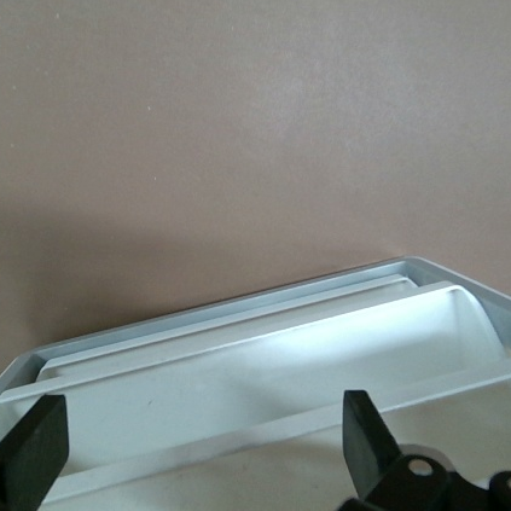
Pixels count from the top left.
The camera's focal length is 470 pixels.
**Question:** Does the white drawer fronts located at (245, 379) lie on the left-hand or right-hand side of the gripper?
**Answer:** Right.

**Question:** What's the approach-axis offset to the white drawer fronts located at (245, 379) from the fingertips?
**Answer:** About 7.6 centimeters.

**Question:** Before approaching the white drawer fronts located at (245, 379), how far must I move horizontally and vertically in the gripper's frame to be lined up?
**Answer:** 1.5 centimeters right; 2.4 centimeters down.

